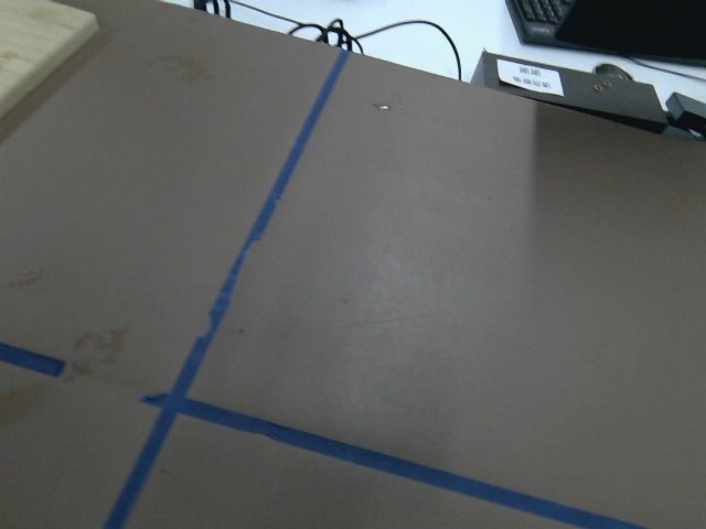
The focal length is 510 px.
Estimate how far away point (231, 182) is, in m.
0.41
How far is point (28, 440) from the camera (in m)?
0.29
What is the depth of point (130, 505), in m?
0.28
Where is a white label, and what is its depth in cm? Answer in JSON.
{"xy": [537, 79], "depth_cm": 61.9}
